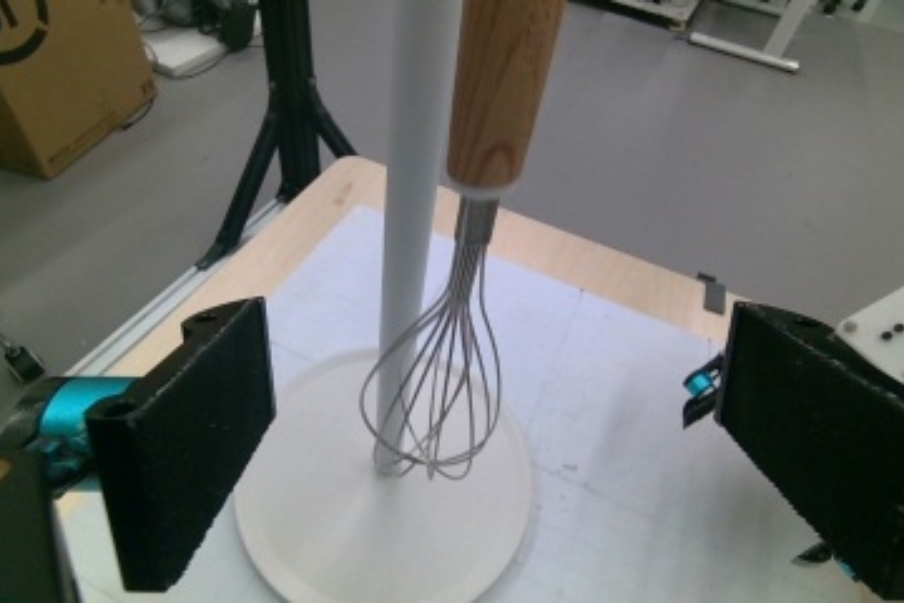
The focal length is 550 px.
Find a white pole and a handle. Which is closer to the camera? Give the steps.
White pole: at (418, 182), depth ≈ 18.9 cm
Handle: at (511, 28), depth ≈ 10.8 cm
Comparison: 10.8 < 18.9
Closer: handle
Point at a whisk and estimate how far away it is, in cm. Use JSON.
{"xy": [495, 94], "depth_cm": 11.8}
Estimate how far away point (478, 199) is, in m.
0.138
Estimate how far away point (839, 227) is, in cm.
165.0
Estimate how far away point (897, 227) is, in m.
1.681
